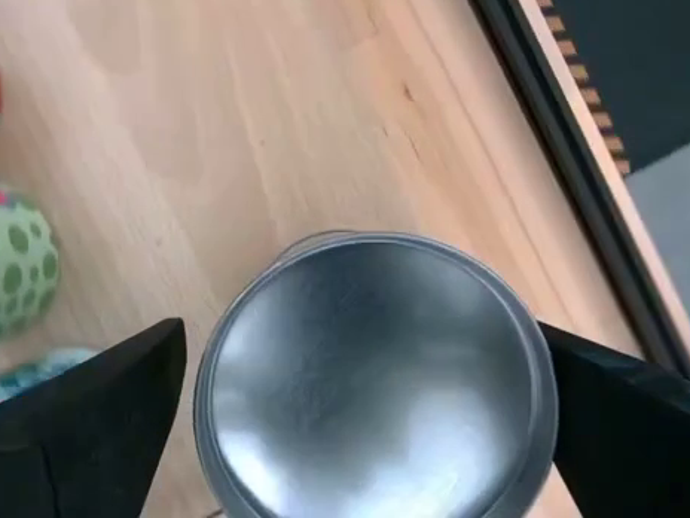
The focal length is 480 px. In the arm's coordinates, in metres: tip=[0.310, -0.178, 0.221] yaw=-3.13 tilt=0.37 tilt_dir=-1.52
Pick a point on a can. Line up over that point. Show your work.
Can: pixel (373, 375)
Spot straight below the gripper: (357, 336)
Error right in the image: about 0.002 m
Error up in the image: about -0.004 m
Image right, in the arm's axes = (cos(yaw), sin(yaw)) = (cos(-3.13), sin(-3.13)) = (-1.000, -0.012)
Image up, in the arm's axes = (-sin(yaw), cos(yaw)) = (0.012, -1.000)
Move = error right * image right + error up * image up = 0.002 * (-1.000, -0.012) + (-0.004) * (0.012, -1.000) = (-0.002, 0.004) m
New position = tip + move = (0.310, -0.178) + (-0.002, 0.004) = (0.308, -0.174) m
Distance to move = sqrt((-0.002)^2 + 0.004^2) = 0.004 m
Lined up before the move (within 0.02 m)? 0.004 < 0.02, so yes
